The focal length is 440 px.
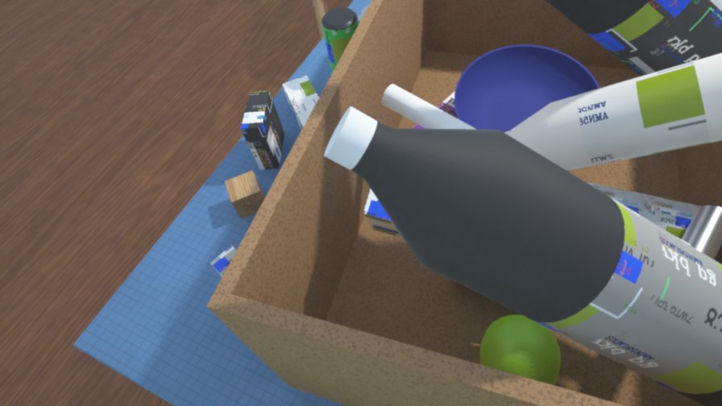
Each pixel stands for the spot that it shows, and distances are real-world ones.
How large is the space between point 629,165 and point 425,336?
359 millimetres

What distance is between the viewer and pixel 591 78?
573 mm

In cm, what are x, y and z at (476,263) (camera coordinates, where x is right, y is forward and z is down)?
(5.9, 22.3, 3.1)

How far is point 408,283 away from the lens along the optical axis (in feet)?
1.704

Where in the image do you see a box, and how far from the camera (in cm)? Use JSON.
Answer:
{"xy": [263, 130], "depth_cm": 59.2}

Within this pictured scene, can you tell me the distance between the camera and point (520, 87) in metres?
0.623

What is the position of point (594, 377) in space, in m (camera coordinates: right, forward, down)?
(0.232, 0.437, 0.174)

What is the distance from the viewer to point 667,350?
24.6cm

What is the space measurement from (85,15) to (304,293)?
2534 millimetres

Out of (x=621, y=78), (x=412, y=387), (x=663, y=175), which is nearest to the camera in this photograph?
(x=412, y=387)

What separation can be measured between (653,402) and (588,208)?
0.312 metres

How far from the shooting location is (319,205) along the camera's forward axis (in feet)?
1.379

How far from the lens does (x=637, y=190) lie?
556 millimetres

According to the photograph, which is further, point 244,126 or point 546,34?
point 546,34

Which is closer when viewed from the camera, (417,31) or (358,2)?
(417,31)

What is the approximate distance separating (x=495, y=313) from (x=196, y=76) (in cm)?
173.1

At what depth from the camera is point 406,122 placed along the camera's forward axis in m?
0.676

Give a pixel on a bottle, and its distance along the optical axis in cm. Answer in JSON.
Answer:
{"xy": [545, 246], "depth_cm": 21.8}

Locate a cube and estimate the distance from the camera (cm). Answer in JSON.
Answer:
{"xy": [245, 194], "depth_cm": 58.1}

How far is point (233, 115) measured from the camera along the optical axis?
1.675 metres
